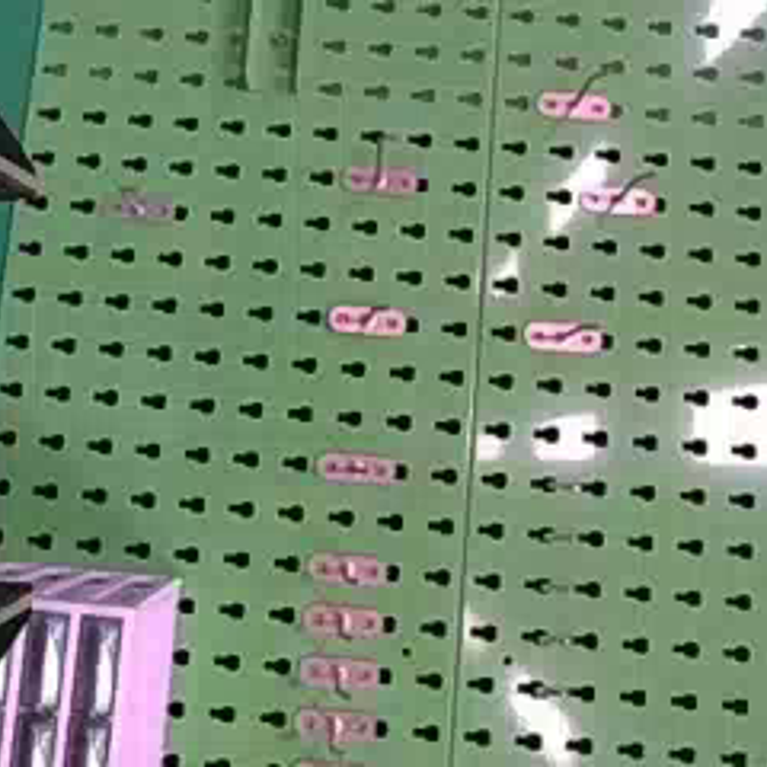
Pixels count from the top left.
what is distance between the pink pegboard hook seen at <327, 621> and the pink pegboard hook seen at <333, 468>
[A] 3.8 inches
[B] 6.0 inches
B
